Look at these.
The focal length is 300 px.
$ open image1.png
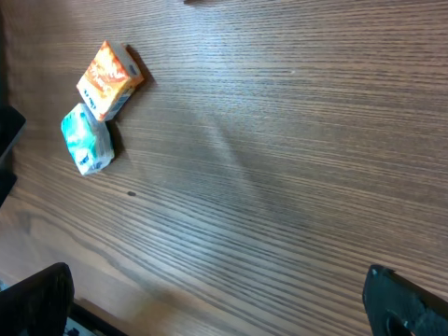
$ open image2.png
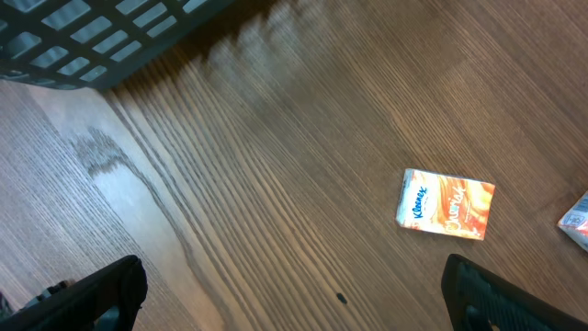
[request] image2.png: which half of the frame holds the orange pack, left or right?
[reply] right
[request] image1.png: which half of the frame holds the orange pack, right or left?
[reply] left
